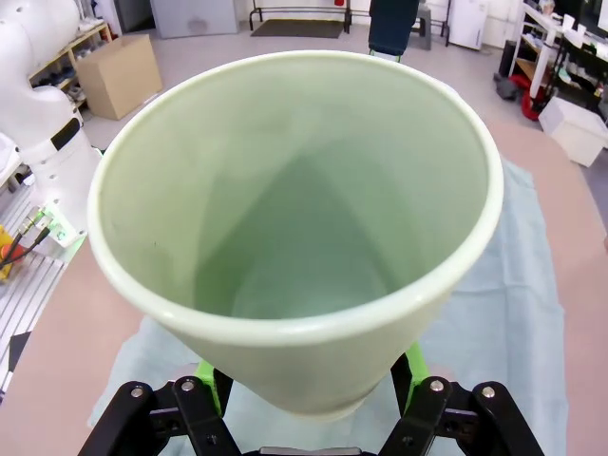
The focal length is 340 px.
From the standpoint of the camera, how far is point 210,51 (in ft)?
9.21

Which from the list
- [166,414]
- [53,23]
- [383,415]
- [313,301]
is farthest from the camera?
[53,23]

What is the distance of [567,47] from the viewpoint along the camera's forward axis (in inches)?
60.03

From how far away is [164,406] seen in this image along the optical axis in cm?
8.9

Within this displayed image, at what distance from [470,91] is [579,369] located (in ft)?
8.48

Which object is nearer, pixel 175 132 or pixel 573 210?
pixel 175 132

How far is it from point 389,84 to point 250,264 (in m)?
0.09

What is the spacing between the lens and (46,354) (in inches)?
9.70

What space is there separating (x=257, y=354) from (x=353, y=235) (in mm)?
88

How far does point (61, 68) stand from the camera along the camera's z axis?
2093 mm

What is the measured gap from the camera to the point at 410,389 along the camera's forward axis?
10.0cm

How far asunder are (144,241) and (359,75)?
0.260 feet

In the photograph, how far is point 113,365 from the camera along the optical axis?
245 millimetres

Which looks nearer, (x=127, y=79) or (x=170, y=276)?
(x=170, y=276)

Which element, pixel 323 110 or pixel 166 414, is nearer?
pixel 166 414

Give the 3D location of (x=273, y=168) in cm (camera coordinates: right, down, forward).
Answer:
(-1.2, -2.4, 12.0)

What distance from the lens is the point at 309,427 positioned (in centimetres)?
21.2

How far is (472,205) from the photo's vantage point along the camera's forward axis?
73 mm

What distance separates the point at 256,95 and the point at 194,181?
0.113 ft

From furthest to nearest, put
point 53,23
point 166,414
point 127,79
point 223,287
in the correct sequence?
1. point 127,79
2. point 53,23
3. point 223,287
4. point 166,414

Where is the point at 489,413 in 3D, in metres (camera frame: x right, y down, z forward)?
(0.052, 0.050, 0.079)

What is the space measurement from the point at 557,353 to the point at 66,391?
427mm

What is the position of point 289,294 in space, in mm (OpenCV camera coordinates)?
(-7, 26, 155)
